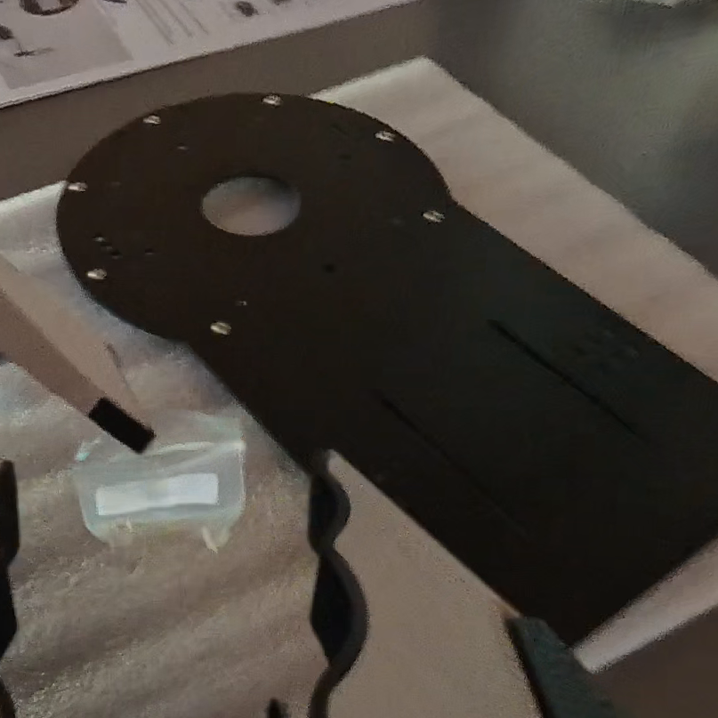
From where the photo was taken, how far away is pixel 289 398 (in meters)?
0.248

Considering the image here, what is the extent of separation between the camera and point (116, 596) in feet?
0.636

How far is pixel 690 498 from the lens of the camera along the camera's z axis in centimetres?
24.3

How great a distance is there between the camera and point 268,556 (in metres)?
0.212

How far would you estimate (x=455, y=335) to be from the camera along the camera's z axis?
278 mm

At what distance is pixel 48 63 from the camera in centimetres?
40.2

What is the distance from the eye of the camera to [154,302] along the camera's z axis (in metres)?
0.270
